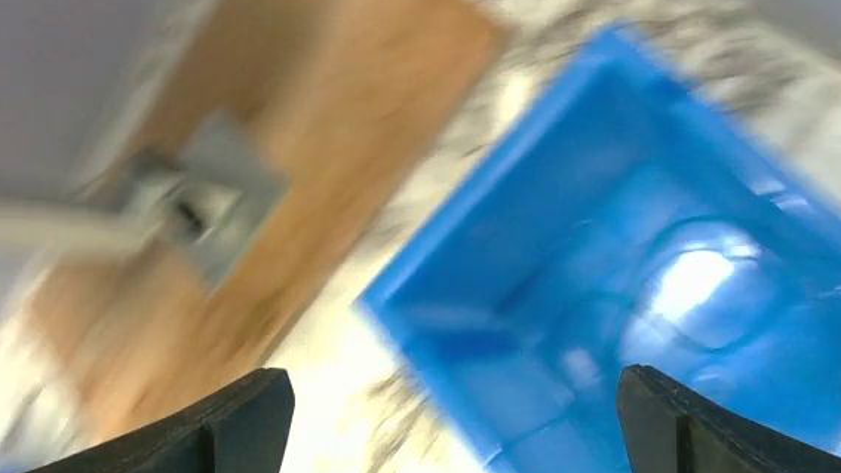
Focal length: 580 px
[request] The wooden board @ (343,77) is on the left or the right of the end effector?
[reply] left
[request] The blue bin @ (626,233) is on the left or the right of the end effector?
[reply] right
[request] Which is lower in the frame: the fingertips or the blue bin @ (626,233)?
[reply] the fingertips
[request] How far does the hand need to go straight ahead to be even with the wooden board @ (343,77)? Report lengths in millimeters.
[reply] 268
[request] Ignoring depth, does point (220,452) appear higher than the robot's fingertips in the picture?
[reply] no
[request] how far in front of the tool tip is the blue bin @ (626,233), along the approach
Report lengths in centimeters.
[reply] 14.1
